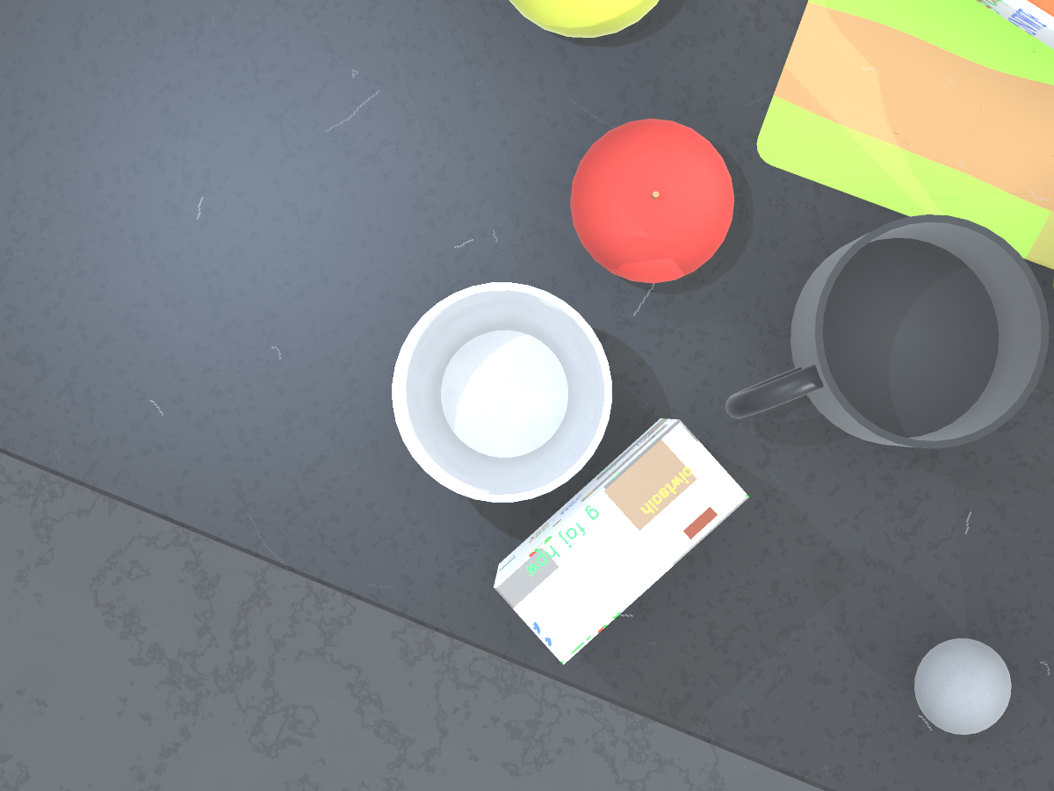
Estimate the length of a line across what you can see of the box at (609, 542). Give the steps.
True size ≈ 9.1 cm
Edges: (523, 621), (709, 453)
Size in pixels = √((709 − 523)² + (621 − 453)²) = 251 px
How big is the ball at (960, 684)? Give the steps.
True size ≈ 3.9 cm
Edges: (929, 652), (996, 720)
Size in pixels = √((996 − 929)² + (720 − 652)²) = 95 px
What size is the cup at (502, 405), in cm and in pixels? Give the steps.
True size ≈ 8.5 cm
Edges: (502, 283), (502, 502)
Size in pixels = 502 − 283 = 219 px
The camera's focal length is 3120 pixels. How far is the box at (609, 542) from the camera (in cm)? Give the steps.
Depth = focal length × true size / size in pixels = 3120 × 9.1 / 251 = 113.1 cm
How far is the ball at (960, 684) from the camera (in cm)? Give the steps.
Depth = focal length × true size / size in pixels = 3120 × 3.9 / 95 = 128.1 cm
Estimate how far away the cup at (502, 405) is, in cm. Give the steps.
Depth = focal length × true size / size in pixels = 3120 × 8.5 / 219 = 121.1 cm
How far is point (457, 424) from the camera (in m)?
1.31
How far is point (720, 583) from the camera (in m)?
1.31
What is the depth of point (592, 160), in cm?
126.9
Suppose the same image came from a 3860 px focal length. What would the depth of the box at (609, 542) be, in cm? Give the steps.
Depth = focal length × true size / size in pixels = 3860 × 9.1 / 251 = 139.9 cm
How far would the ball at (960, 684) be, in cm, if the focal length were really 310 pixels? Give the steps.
Depth = focal length × true size / size in pixels = 310 × 3.9 / 95 = 12.7 cm
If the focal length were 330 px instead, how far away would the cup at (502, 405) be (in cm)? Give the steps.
Depth = focal length × true size / size in pixels = 330 × 8.5 / 219 = 12.8 cm
